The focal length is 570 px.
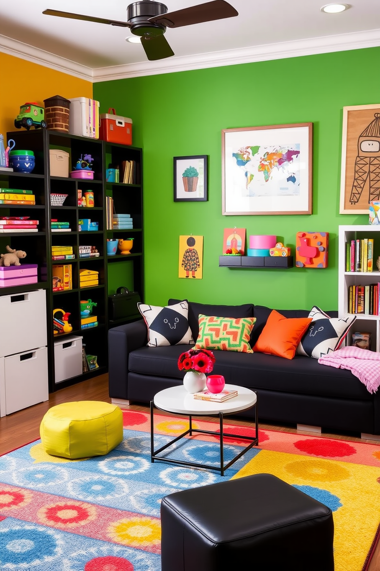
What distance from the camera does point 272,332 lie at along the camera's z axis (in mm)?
4227

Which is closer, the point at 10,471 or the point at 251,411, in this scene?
the point at 10,471

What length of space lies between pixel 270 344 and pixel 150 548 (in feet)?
6.70

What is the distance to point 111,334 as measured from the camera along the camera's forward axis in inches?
175

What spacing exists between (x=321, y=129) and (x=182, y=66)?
4.73 feet

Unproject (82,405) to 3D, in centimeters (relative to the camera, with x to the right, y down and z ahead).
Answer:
(-68, 75, 357)

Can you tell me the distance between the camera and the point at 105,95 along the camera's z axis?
564 cm

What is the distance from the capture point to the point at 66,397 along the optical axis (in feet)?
15.1

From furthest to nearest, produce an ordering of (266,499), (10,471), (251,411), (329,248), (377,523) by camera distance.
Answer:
(329,248) → (251,411) → (10,471) → (377,523) → (266,499)

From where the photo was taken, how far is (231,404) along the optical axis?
3217mm

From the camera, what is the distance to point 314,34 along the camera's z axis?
4.54 meters

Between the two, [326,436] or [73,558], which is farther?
[326,436]

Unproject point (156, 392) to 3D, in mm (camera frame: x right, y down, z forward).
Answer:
(-250, 804, 4281)

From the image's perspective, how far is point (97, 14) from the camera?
162 inches

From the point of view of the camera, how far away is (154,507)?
9.08ft

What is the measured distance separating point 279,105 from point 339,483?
3.17 meters

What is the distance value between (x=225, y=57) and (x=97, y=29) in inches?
47.2

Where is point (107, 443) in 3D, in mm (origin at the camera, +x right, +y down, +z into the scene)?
(-491, 944, 3396)

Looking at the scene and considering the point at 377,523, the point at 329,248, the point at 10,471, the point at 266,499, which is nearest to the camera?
the point at 266,499

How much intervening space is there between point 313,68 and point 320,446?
303 cm

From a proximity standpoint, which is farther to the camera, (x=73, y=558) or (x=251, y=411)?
(x=251, y=411)

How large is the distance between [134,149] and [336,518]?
154 inches

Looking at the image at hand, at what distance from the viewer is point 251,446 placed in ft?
11.3
